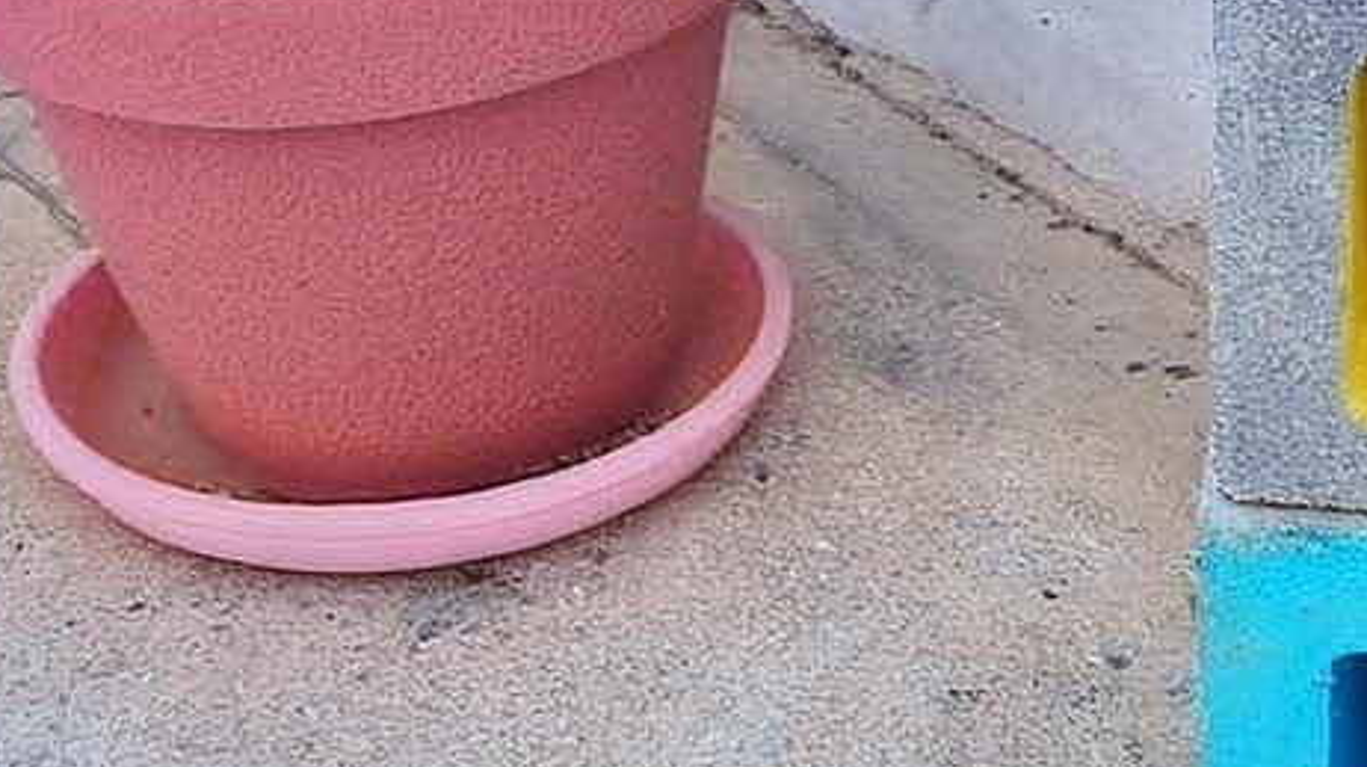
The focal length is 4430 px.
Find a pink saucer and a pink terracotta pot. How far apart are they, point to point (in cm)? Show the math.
Pink saucer: at (244, 525), depth ≈ 103.6 cm
Pink terracotta pot: at (389, 179), depth ≈ 100.1 cm
Difference across the image ≈ 9.2 cm
Depth difference = 103.6 − 100.1 = 3.5 cm
Total distance = √(difference across the image² + depth difference²) = √(9.2² + 3.5²) = 9.8 cm
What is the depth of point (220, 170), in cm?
99.5
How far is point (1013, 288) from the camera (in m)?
1.181
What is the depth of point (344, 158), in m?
0.996
